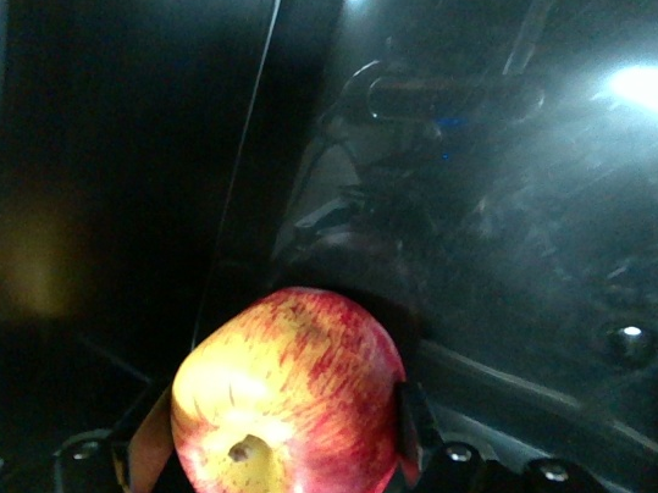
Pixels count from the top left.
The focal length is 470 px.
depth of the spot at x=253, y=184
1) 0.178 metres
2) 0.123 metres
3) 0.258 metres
1
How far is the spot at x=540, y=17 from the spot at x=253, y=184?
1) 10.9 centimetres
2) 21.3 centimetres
1
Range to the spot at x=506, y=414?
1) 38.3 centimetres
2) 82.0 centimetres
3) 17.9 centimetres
3
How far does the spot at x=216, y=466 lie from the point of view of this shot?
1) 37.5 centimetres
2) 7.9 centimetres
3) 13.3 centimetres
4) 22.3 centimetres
3
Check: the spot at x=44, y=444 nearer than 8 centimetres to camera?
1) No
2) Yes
1
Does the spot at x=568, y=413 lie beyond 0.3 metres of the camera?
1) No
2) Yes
1
